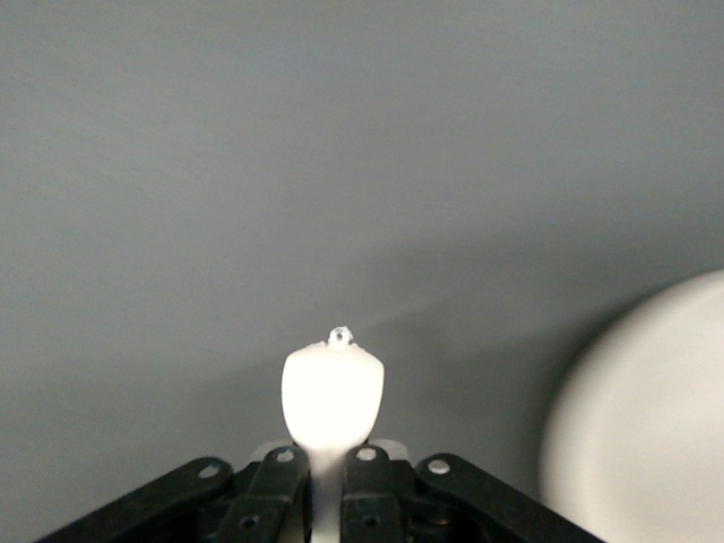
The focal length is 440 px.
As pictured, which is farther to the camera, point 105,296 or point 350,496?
point 105,296

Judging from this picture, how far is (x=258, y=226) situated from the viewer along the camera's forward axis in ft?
0.701

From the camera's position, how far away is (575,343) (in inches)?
8.99

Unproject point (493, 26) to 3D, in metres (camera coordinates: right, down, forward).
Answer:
(0.058, -0.114, 0.198)

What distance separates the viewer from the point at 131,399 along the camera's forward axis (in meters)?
0.230

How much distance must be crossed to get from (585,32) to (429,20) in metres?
0.072

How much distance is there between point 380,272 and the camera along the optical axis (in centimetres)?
21.9

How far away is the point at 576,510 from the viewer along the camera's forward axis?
232 mm

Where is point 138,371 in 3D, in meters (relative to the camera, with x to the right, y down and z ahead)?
(-0.118, 0.050, 0.227)

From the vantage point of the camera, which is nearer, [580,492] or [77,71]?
[77,71]

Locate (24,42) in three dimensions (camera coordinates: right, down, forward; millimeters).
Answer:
(-153, -105, 196)

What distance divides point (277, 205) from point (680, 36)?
0.664ft

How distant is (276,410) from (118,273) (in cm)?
10.6

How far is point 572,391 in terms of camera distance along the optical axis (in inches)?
9.19

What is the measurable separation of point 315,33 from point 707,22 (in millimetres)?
179

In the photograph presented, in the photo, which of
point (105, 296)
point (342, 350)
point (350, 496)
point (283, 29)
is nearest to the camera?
point (350, 496)

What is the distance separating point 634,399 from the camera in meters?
0.231

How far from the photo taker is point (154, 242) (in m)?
0.214

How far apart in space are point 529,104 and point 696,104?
8.0cm

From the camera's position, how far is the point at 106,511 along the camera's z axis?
9.8 cm

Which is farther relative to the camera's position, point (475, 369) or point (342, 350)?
point (475, 369)

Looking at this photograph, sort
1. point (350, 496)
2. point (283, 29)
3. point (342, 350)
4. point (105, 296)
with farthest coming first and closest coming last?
point (105, 296) → point (283, 29) → point (342, 350) → point (350, 496)
